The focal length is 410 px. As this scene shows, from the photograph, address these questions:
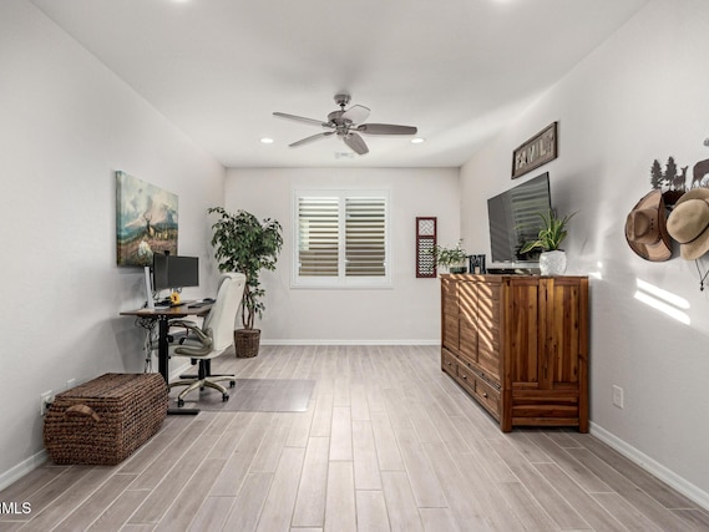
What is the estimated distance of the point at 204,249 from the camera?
545 centimetres

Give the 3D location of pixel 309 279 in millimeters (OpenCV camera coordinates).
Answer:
(-697, 211, 6285)

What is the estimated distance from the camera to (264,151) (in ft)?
17.6

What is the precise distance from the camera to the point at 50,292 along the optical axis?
8.34 feet

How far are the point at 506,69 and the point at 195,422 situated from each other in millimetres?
3653

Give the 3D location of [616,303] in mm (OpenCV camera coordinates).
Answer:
(1711, 245, 2752)

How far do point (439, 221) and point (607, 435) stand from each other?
4.00 metres

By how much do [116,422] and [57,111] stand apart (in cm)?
201

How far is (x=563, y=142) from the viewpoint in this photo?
134 inches

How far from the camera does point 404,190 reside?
20.8 feet

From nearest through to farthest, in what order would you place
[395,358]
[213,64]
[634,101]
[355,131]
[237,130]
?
[634,101]
[213,64]
[355,131]
[237,130]
[395,358]

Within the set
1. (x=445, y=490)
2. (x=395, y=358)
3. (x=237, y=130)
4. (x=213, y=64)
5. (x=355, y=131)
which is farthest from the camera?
(x=395, y=358)

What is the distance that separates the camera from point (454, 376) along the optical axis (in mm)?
4278

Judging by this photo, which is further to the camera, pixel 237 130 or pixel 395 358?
pixel 395 358

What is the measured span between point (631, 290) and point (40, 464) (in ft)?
12.4

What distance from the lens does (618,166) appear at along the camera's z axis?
108 inches

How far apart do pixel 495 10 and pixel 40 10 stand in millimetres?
2739

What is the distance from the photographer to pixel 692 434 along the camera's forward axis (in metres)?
2.18

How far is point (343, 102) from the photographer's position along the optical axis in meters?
3.65

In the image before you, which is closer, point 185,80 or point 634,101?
point 634,101

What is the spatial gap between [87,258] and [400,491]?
8.60ft

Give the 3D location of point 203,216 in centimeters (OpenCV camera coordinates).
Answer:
(-200, -66, 536)

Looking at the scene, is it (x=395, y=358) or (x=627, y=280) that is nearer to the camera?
(x=627, y=280)
